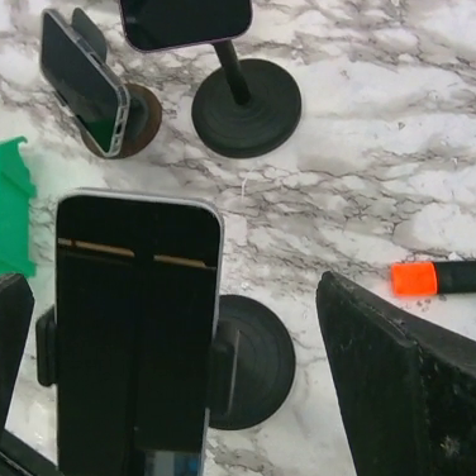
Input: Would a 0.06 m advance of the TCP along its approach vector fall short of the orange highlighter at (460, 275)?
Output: yes
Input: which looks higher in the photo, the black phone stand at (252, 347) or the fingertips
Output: the fingertips
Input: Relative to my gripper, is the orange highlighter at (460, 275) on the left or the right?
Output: right
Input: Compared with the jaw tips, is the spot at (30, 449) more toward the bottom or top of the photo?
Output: bottom
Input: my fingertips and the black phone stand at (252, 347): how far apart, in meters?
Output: roughly 0.282 m
